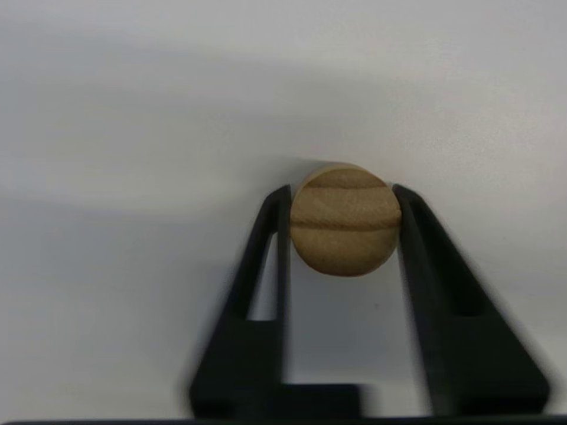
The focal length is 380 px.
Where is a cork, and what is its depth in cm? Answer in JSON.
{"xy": [346, 207], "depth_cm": 10.4}
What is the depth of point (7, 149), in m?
0.128
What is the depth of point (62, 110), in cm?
12.3
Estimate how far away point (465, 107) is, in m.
0.118
